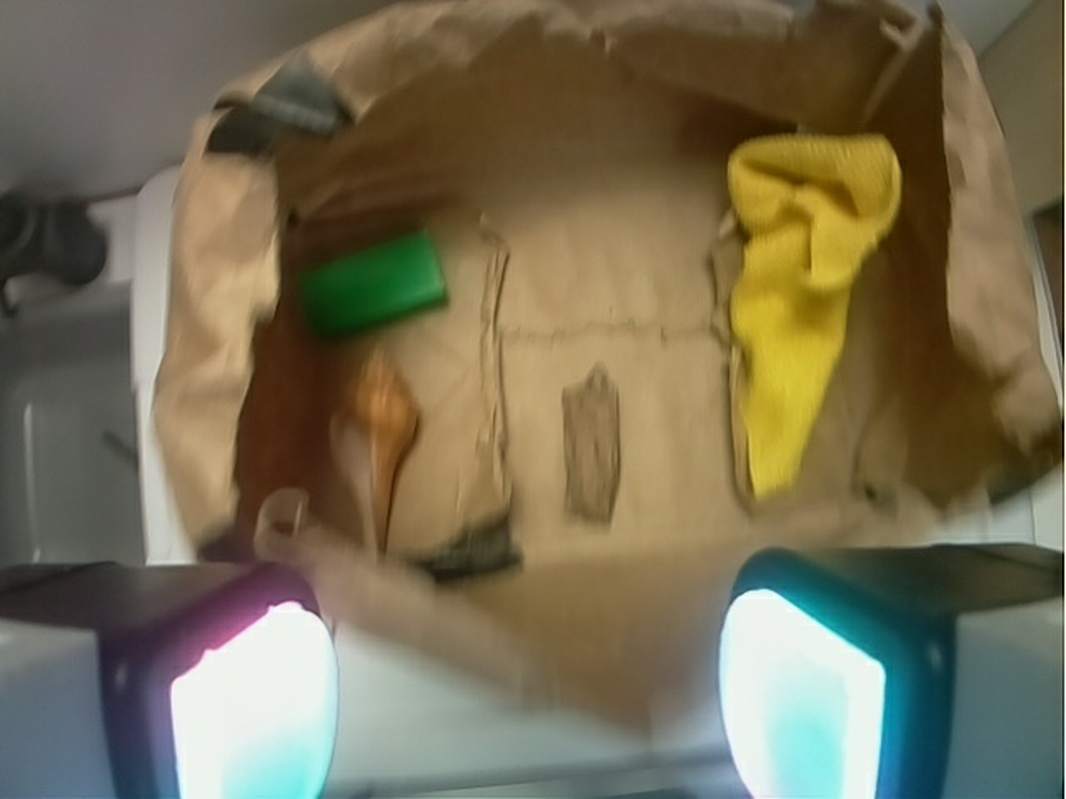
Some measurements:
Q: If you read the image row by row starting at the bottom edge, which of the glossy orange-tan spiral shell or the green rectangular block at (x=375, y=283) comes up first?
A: the glossy orange-tan spiral shell
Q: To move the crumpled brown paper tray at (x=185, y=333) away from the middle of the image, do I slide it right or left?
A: left
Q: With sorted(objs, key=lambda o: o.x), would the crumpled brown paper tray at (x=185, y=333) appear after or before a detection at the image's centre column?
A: before
